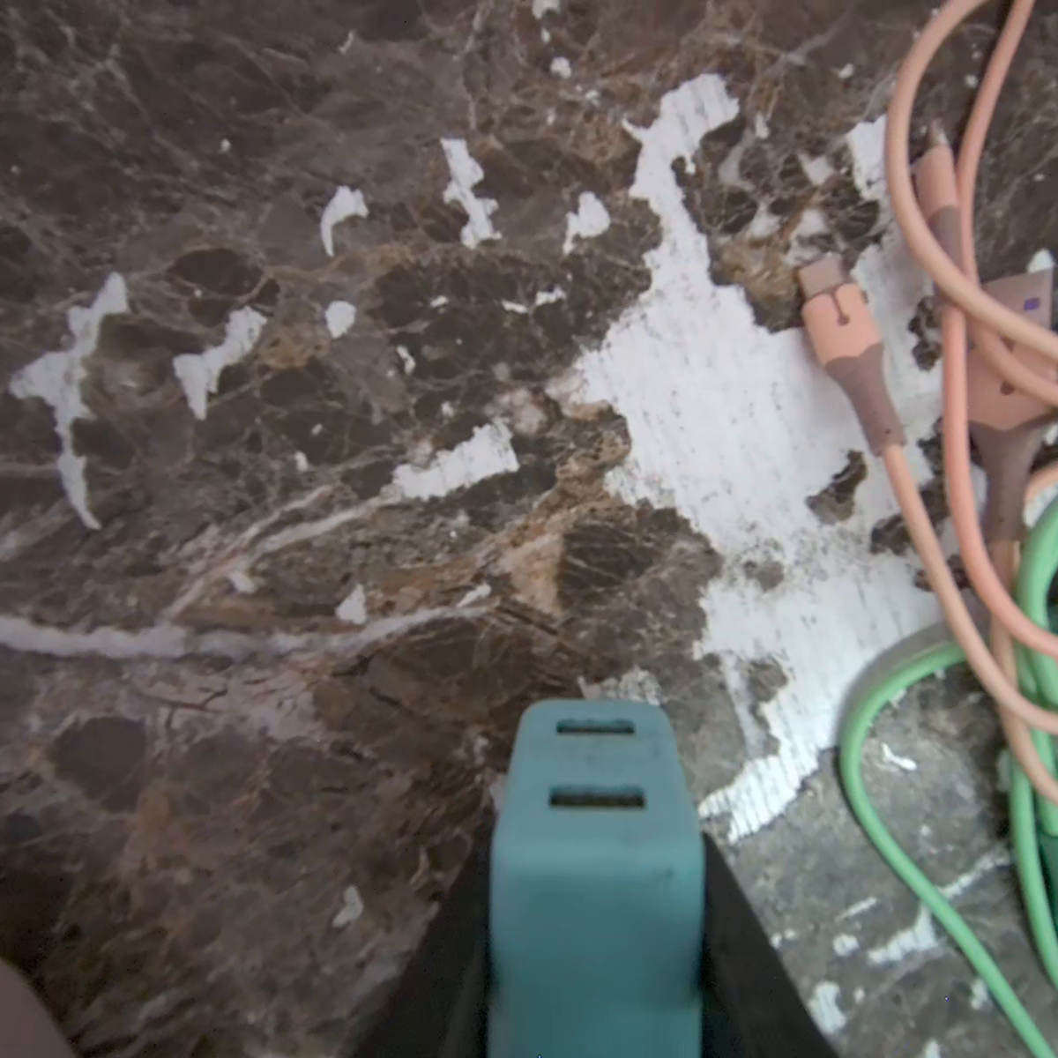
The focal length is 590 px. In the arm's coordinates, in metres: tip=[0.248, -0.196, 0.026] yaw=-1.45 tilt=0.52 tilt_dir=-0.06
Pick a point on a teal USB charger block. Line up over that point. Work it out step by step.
Teal USB charger block: pixel (599, 861)
Going straight down, the gripper lands at: (595, 860)
Offset right in the picture ≈ -0.002 m
Offset up in the picture ≈ 0.013 m
Picture right, in the arm's axes = (cos(yaw), sin(yaw)) = (cos(-1.45), sin(-1.45)) = (0.121, -0.993)
Picture up, in the arm's axes = (-sin(yaw), cos(yaw)) = (0.993, 0.121)
Move = offset right × picture right + offset up × picture up = -0.002 × (0.121, -0.993) + 0.013 × (0.993, 0.121) = (0.013, 0.004) m
New position = tip + move = (0.248, -0.196) + (0.013, 0.004) = (0.261, -0.192) m
Distance to move = √(0.013² + 0.004²) = 0.014 m
Lined up to begin with (within 0.02 m)? 0.014 < 0.02, so yes
